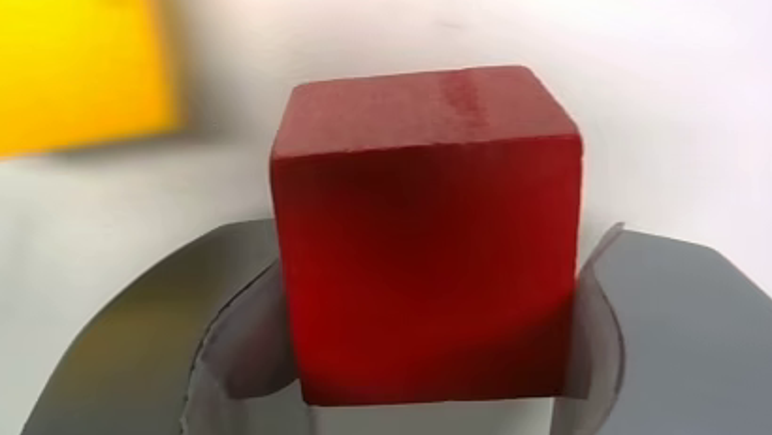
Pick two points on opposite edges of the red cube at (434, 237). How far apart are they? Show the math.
Actual span ≈ 3.8 cm
Opposite edges: (280, 248), (579, 228)
Apparent span = √((579 − 280)² + (248 − 228)²) = 300 px
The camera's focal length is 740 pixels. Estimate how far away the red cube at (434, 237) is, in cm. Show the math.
Distance from the camera = focal length × actual span ÷ apparent span = 740 × 3.8 ÷ 300 = 9.4 cm
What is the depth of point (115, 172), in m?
0.164
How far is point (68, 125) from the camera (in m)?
0.118
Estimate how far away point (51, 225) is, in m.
0.170
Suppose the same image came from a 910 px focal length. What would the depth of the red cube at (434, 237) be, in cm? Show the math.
Distance from the camera = focal length × actual span ÷ apparent span = 910 × 3.8 ÷ 300 = 11.5 cm
